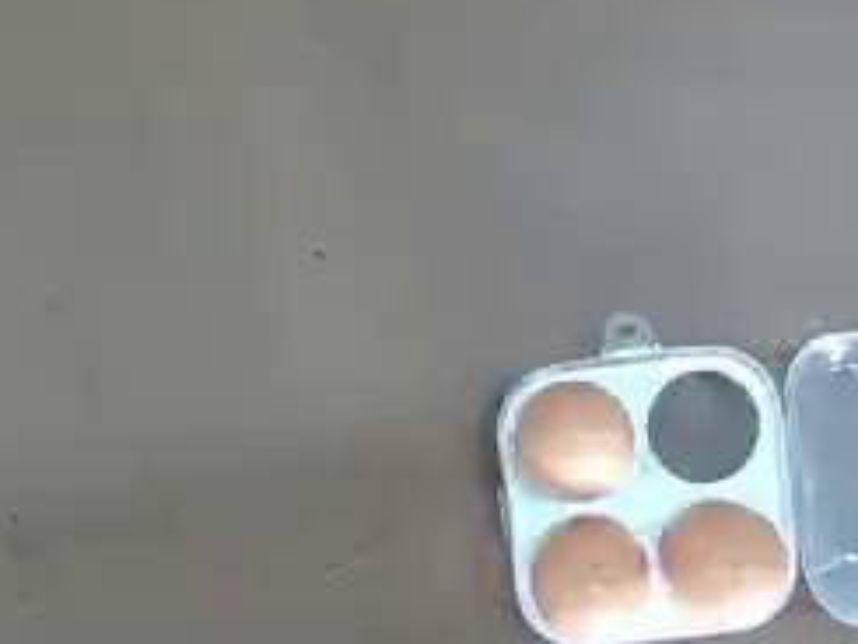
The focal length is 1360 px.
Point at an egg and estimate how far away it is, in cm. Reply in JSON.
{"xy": [572, 428], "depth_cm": 46.8}
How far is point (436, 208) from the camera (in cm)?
50.8
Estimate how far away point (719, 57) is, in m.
0.50
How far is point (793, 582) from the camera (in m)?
0.53
